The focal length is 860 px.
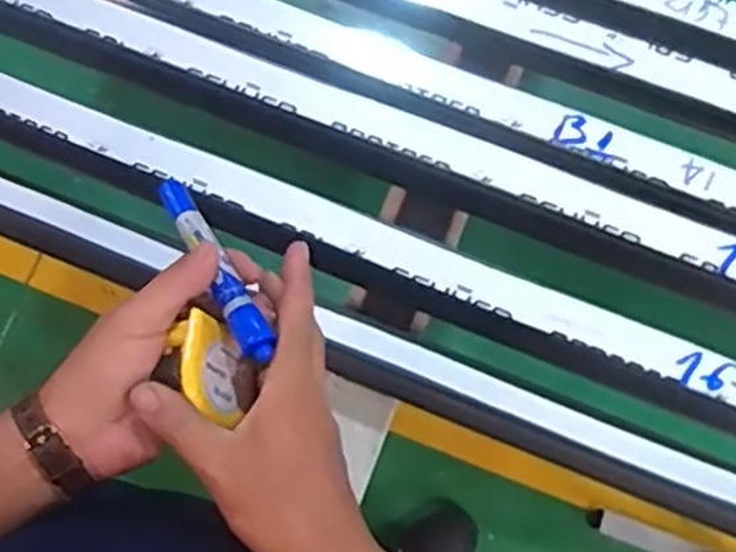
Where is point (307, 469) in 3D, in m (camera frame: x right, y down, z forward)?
(-0.031, 0.099, 0.441)

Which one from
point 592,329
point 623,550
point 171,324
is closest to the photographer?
point 171,324

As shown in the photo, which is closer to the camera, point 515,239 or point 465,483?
point 515,239

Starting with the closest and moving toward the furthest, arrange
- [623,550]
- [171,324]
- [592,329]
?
[171,324]
[592,329]
[623,550]

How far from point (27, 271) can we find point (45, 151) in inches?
38.24

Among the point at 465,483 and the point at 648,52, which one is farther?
the point at 465,483

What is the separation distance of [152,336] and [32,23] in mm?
551

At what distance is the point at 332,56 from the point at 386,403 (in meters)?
0.344

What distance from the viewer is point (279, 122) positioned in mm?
856

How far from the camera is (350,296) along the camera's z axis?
863mm

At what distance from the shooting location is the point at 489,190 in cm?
82.8

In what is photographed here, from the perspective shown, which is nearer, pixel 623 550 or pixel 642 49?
pixel 642 49

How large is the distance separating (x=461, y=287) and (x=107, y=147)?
365 mm

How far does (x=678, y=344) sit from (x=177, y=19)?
570 mm

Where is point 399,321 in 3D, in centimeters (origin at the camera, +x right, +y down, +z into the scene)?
(3.1, 4.6, 88.4)

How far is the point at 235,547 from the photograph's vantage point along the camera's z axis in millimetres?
453

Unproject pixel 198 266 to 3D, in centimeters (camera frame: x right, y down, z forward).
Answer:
(-9.6, -0.6, 48.0)

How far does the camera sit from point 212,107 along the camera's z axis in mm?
882

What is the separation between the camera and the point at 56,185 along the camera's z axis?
0.878 m

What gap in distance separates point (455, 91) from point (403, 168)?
0.088m

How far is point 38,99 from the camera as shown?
81.6 centimetres

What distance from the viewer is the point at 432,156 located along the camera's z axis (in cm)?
82.3

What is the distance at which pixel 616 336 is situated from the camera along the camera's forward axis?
80.7 cm
